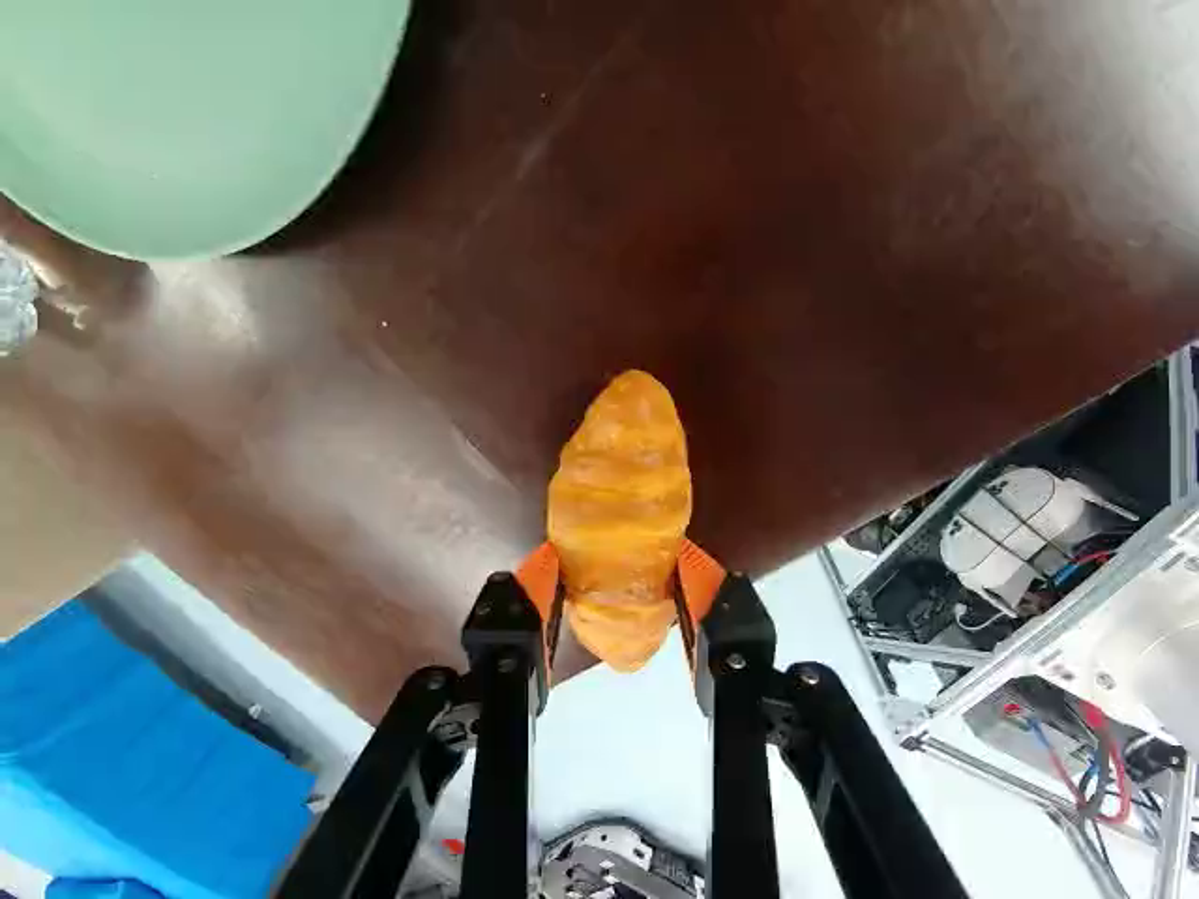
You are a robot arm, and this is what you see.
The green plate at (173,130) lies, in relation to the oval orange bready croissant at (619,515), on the left side of it in the image.
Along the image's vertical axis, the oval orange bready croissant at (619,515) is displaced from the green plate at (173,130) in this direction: down.
